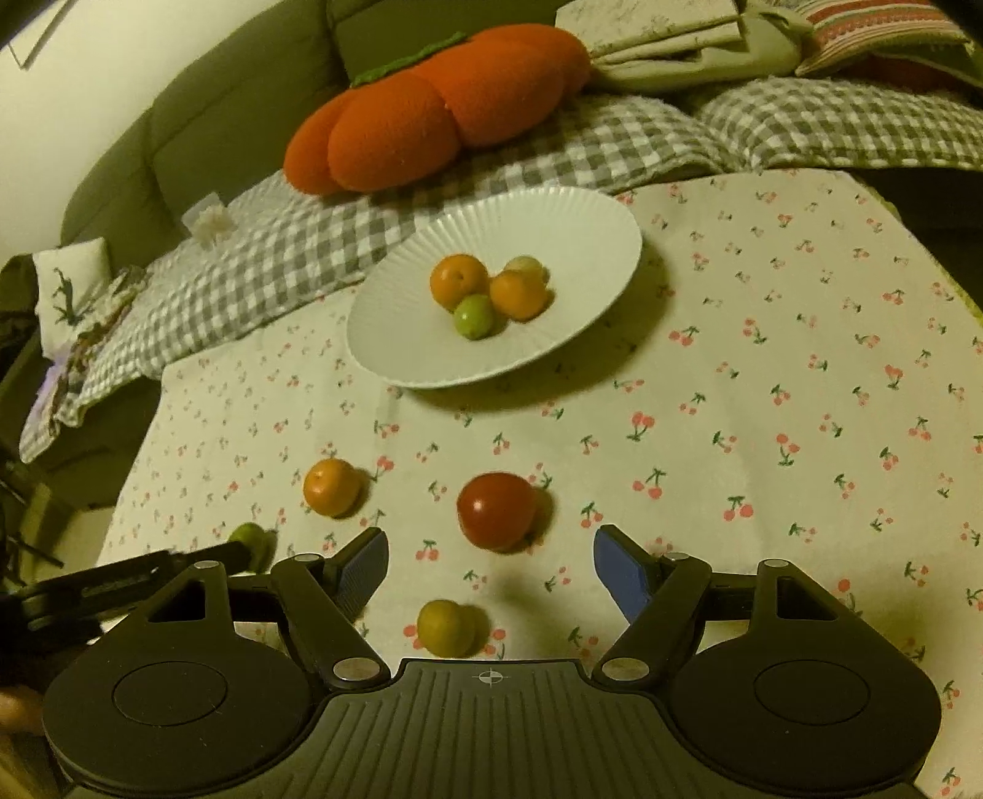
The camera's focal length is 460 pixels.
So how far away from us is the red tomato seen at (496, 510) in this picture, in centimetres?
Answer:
20.0 centimetres or so.
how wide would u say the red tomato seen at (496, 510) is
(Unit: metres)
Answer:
0.036 metres, roughly.
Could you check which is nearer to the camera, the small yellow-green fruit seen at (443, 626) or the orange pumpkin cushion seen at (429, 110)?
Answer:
Closer: the small yellow-green fruit
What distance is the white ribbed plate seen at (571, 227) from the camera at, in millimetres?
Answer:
About 316 millimetres from the camera.
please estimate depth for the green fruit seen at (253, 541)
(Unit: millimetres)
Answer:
Its depth is about 260 millimetres.
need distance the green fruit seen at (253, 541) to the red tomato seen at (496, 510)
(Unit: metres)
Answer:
Roughly 0.171 metres.
